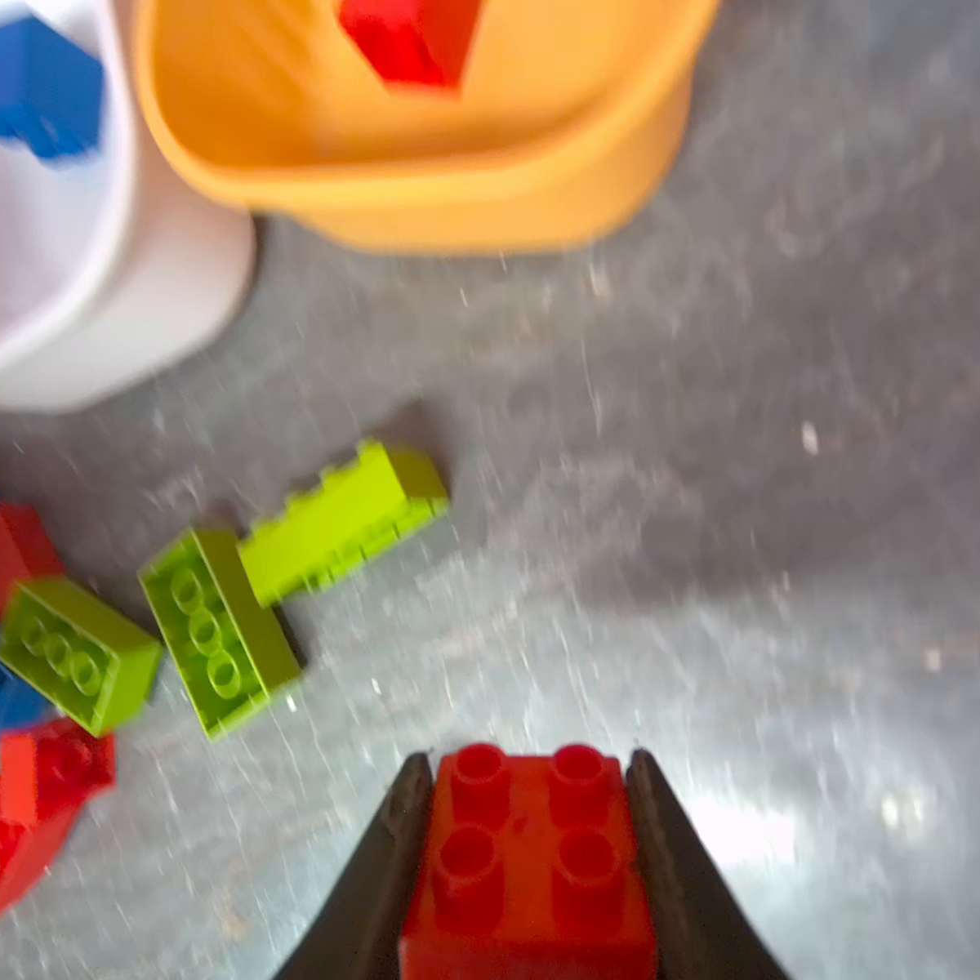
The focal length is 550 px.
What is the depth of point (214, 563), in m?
0.201
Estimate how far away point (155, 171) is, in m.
0.165
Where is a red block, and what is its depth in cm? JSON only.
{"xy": [8, 553], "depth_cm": 24.3}
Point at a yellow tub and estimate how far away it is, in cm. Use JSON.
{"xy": [514, 165], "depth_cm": 12.2}
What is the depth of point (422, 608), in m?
0.199
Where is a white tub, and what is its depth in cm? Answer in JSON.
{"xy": [8, 280], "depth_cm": 26.2}
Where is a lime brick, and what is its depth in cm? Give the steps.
Location: (226, 638)
Opposite edges: (171, 650), (263, 608)
Span in the image = √((263 - 171)² + (650 - 608)²) = 101 px
Actual span ≈ 3.8 cm
Depth = focal length × actual span / span in the image = 550 × 3.8 / 101 = 20.7 cm
